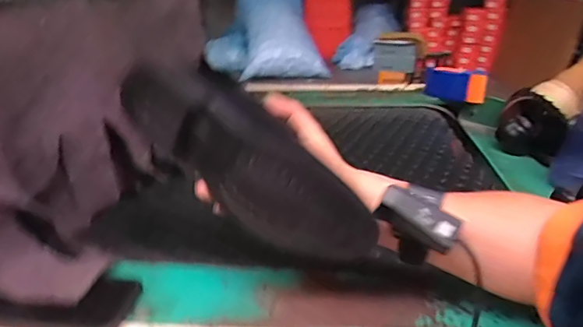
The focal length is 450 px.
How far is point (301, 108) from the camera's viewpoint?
0.461m

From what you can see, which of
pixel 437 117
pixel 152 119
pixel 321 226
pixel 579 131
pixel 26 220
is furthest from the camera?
pixel 437 117

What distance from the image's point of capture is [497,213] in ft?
1.356

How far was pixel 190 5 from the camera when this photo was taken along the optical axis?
1.133m

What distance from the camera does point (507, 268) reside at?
0.386 metres

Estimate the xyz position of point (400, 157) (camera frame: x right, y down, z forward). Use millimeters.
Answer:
(208, -11, 867)

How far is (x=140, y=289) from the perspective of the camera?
18.83 inches

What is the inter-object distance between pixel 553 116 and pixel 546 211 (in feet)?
2.123

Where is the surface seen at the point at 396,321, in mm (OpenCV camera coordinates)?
(100, 150, 432)

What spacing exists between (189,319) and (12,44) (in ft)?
1.207

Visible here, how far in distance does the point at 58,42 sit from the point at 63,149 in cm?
14.2

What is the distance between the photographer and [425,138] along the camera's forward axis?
3.071ft

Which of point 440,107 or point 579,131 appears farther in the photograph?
point 440,107

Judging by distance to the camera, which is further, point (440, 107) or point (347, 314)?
point (440, 107)

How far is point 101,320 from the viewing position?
443 millimetres

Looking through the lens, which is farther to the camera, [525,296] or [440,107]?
[440,107]

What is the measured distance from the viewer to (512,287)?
39.1 centimetres

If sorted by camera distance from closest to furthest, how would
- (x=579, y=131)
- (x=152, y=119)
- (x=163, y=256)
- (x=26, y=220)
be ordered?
(x=152, y=119) < (x=26, y=220) < (x=163, y=256) < (x=579, y=131)

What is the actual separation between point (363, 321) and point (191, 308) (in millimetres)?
171

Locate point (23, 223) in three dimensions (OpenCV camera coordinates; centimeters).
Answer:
(-28.8, 6.5, 48.7)

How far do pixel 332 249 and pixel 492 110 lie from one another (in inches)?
35.44

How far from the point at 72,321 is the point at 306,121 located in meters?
0.301

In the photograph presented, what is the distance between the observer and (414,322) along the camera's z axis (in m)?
0.429
